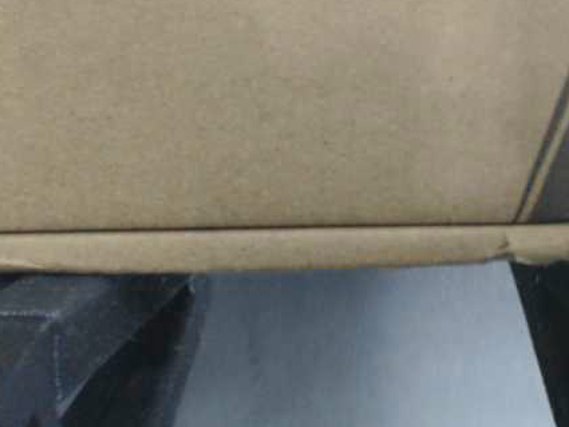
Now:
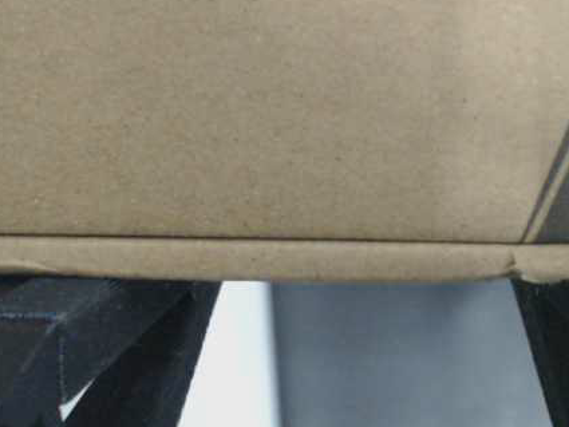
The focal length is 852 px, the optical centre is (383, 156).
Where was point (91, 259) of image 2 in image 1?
moved
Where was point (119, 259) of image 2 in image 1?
moved
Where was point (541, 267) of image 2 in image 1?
moved
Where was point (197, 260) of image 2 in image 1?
moved
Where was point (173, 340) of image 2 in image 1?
on the gripper
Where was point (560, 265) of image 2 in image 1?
moved
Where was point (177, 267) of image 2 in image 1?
moved
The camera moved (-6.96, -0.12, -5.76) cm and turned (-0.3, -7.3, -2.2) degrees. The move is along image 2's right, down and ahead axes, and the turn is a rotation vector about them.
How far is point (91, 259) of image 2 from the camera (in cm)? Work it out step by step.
Match in image 1: it moved, so can't triangulate
Depth by eye: about 10.3 cm
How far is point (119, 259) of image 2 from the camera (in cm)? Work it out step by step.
Match in image 1: it moved, so can't triangulate
Depth by eye: about 10.3 cm
